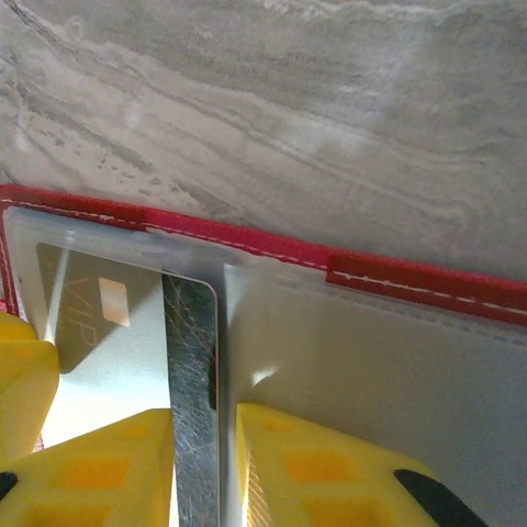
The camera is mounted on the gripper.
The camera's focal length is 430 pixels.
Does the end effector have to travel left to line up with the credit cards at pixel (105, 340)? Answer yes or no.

Yes.

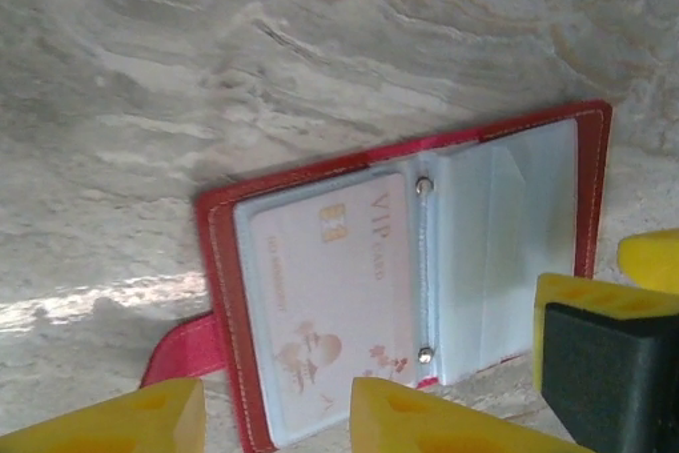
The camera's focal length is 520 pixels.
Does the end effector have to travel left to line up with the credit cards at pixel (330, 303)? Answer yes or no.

No.

